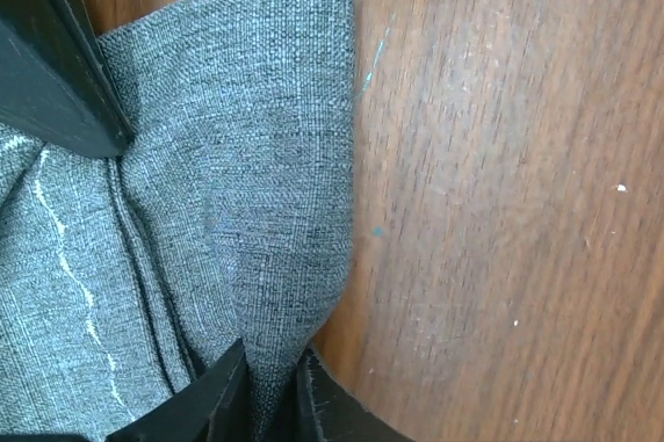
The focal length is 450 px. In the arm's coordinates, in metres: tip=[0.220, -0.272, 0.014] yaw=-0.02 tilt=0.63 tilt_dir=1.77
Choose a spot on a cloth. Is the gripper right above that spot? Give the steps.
Cloth: at (79, 277)
Where the gripper would land: (275, 349)
Error right in the picture ≈ -0.061 m
Error up in the picture ≈ 0.023 m
Picture right, in the arm's axes = (cos(yaw), sin(yaw)) = (cos(-0.02), sin(-0.02)) = (1.000, -0.020)
Picture up, in the arm's axes = (-sin(yaw), cos(yaw)) = (0.020, 1.000)
Move = error right * picture right + error up * picture up = -0.061 * (1.000, -0.020) + 0.023 * (0.020, 1.000) = (-0.061, 0.024) m
Target = tip + move = (0.220, -0.272) + (-0.061, 0.024) = (0.159, -0.248) m
Distance to move = sqrt((-0.061)^2 + 0.024^2) = 0.066 m
Lined up (within 0.02 m)? 0.066 >= 0.02, so no
